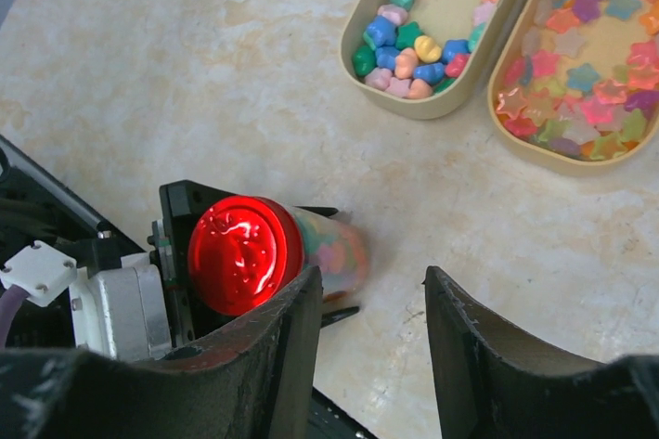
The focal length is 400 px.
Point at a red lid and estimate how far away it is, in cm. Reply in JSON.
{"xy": [246, 255], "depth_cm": 20.4}
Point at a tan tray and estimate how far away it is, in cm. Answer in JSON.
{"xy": [612, 34], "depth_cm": 27.6}
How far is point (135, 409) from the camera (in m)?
0.040
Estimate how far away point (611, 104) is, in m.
0.257
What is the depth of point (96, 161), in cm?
41.7
